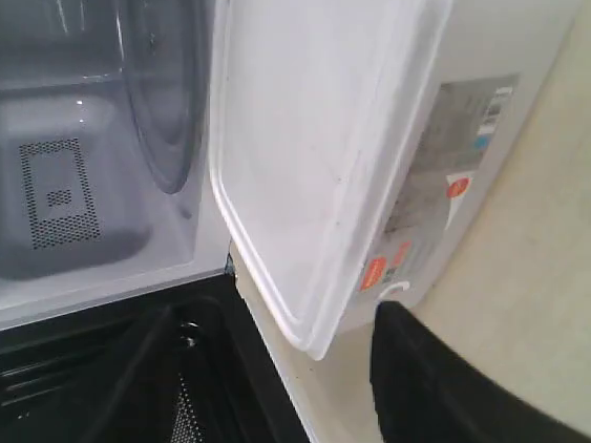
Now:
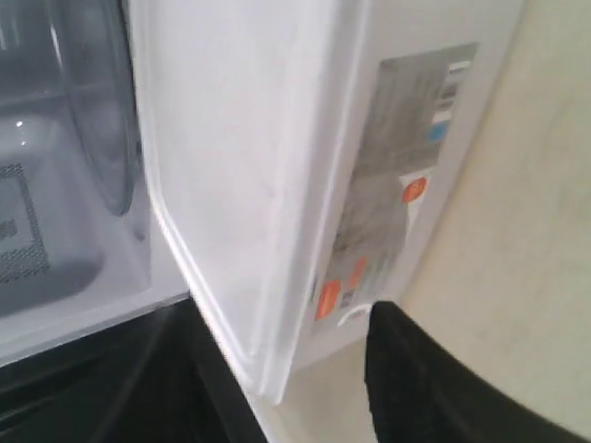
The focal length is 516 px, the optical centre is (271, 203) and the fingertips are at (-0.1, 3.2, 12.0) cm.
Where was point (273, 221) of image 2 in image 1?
[335, 204]
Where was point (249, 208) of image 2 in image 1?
[312, 192]
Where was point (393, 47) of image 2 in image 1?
[453, 73]
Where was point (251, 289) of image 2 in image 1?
[305, 261]
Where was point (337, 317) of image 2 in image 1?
[379, 290]
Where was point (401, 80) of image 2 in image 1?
[457, 99]
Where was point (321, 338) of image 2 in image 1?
[363, 307]
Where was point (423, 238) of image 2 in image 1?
[462, 228]
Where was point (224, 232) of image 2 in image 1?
[284, 211]
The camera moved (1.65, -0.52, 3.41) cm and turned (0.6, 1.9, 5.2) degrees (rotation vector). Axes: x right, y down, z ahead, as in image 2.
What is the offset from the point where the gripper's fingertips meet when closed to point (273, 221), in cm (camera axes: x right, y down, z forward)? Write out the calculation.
Same point in image 1: (335, 204)
Lens distortion: small
Without the rotation = (335, 204) rotated by (-0.6, -1.9, -5.2) degrees = (318, 204)
Shift in x = 318 - 273 = 45 px
Pixels from centre = 318 - 271 = 47 px
Depth = (focal length · move right - pixels from centre · move ahead) / shift = (516 · 1.65 - 47 · 3.41) / 45 = (851.4 - 160.27) / 45 = 691.13 / 45 = 15.4 cm
Right of the camera = (x - centre x) · depth / focal length = (273 - 271) · 15.4 / 516 = 0.1 cm
Down from the camera = (y - centre y) · depth / focal length = (221 - 203) · 15.4 / 516 = 0.5 cm
From the fingertips = (right, down, depth) - fingertips = (0.1, 0.5, 15.4) - (-0.1, 3.2, 12.0) = (0.2, -2.7, 3.4) cm
If I closed now, would that point be between the fingertips? no
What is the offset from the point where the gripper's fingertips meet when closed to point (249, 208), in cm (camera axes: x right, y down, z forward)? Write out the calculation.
Same point in image 1: (312, 192)
Lens distortion: small
Without the rotation = (312, 192) rotated by (-0.6, -1.9, -5.2) degrees = (294, 195)
Shift in x = 294 - 249 = 45 px
Pixels from centre = 294 - 271 = 23 px
Depth = (focal length · move right - pixels from centre · move ahead) / shift = (516 · 1.65 - 23 · 3.41) / 45 = (851.4 - 78.43) / 45 = 772.97 / 45 = 17.2 cm
Right of the camera = (x - centre x) · depth / focal length = (249 - 271) · 17.2 / 516 = -0.7 cm
Down from the camera = (y - centre y) · depth / focal length = (208 - 203) · 17.2 / 516 = 0.2 cm
From the fingertips = (right, down, depth) - fingertips = (-0.7, 0.2, 17.2) - (-0.1, 3.2, 12.0) = (-0.6, -3.0, 5.2) cm
If I closed now, would that point be between the fingertips? no
